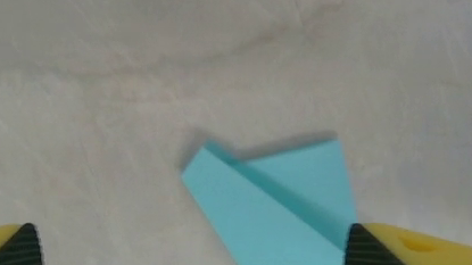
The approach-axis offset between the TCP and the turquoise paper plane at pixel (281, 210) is 92 millimetres.
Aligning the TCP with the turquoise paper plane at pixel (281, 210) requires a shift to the right.
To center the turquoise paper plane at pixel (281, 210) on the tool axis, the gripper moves 43 millimetres right and 75 millimetres down.
